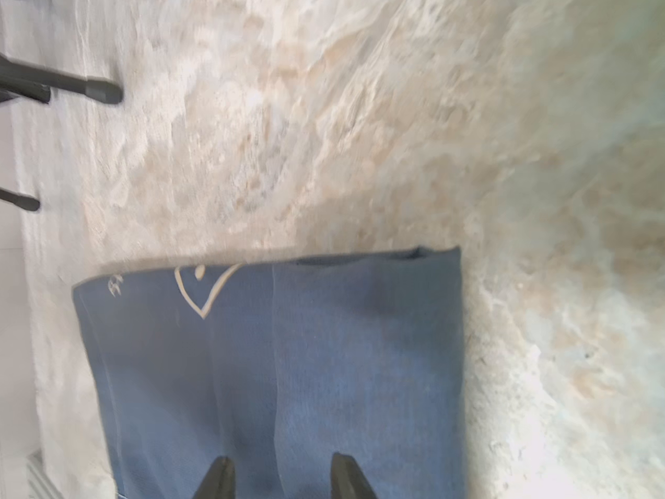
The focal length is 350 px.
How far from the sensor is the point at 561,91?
0.457ft

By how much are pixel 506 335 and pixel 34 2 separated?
1.920ft

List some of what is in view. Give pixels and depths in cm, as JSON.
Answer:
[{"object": "pale outline drawing", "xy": [200, 292], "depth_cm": 24.2}]

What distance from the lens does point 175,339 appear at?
0.864ft

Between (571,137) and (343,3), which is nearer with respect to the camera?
(571,137)

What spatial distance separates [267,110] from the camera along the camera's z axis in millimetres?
211

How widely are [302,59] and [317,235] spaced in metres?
0.09

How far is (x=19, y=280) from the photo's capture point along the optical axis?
550 millimetres

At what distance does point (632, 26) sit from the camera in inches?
5.08

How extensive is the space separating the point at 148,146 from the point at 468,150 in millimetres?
252

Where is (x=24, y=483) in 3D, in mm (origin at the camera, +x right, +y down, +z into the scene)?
(-564, 399, 555)

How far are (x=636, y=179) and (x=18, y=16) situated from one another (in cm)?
64.7

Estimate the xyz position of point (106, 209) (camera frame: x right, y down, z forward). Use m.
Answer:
(-0.231, -0.038, 0.333)

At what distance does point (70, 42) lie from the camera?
0.35 metres

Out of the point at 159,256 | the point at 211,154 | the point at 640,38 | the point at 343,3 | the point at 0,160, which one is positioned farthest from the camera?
the point at 0,160

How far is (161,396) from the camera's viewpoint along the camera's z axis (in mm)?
280

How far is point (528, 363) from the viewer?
0.15m

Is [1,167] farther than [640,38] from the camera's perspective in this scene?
Yes
